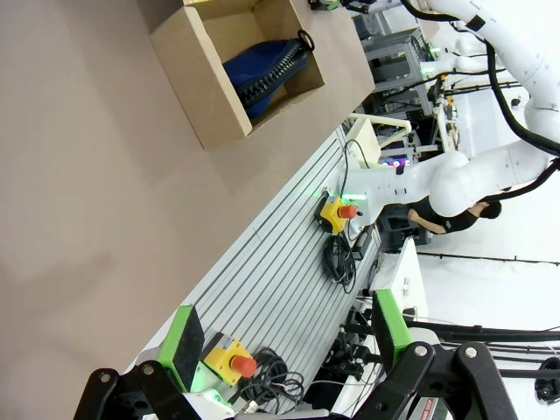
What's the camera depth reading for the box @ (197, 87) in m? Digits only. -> 0.37
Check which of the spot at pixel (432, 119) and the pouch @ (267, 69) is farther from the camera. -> spot at pixel (432, 119)
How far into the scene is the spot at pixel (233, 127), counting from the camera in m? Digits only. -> 0.38
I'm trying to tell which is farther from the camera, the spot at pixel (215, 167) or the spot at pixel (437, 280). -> spot at pixel (437, 280)
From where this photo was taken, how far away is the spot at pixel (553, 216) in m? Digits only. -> 2.27
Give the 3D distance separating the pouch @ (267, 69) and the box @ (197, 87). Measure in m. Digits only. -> 0.10
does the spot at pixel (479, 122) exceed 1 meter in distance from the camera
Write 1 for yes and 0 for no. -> 1
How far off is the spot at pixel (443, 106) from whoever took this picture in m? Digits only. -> 2.41
